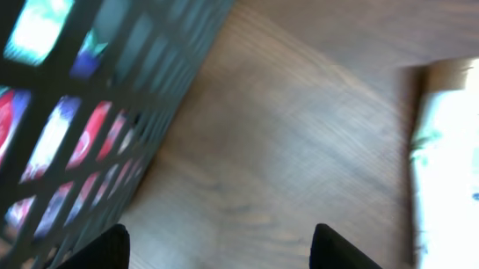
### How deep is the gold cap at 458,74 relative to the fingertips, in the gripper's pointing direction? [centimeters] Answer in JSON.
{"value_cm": 15.0}

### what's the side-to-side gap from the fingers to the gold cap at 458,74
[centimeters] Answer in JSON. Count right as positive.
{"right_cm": 19.1}

